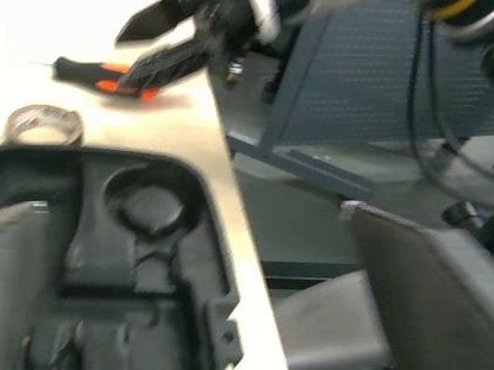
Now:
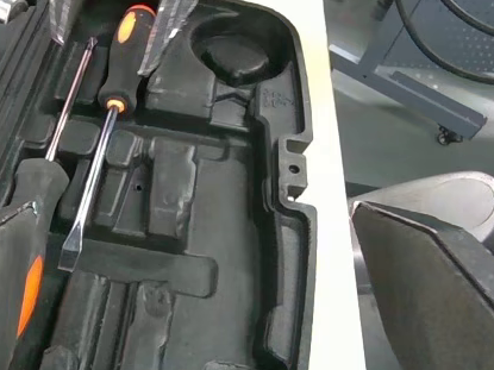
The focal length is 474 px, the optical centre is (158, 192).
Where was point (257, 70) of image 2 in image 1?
[174, 221]
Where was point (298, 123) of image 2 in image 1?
[222, 281]
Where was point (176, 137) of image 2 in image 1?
[102, 311]
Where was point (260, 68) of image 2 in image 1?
[176, 218]
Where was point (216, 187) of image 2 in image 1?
[150, 361]
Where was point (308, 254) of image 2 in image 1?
out of view
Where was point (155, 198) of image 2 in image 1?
out of view
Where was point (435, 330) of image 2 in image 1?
on the gripper
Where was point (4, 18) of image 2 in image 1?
out of view
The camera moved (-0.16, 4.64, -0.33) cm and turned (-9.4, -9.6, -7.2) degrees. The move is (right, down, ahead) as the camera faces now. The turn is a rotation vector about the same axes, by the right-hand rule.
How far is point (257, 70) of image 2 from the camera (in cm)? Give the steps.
In image 1: (174, 221)
Lens distortion: small
Corrected for the turn = (174, 221) rotated by (9.4, 9.6, 7.2) degrees = (256, 150)
Parallax in y = 150 - 70 = 80 px
Pixels from centre = 150 - 192 = -42 px
Depth = (focal length · move down - pixels from centre · move ahead) / parallax = (474 · 4.64 - (-42) · (-0.33)) / 80 = (2199.36 - 13.86) / 80 = 2185.5 / 80 = 27.3 cm
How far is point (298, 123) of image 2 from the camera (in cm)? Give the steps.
In image 1: (222, 281)
Lens distortion: small
Corrected for the turn = (222, 281) rotated by (9.4, 9.6, 7.2) degrees = (296, 216)
Parallax in y = 216 - 123 = 93 px
Pixels from centre = 216 - 192 = 24 px
Depth = (focal length · move down - pixels from centre · move ahead) / parallax = (474 · 4.64 - 24 · (-0.33)) / 93 = (2199.36 - (-7.92)) / 93 = 2207.28 / 93 = 23.7 cm
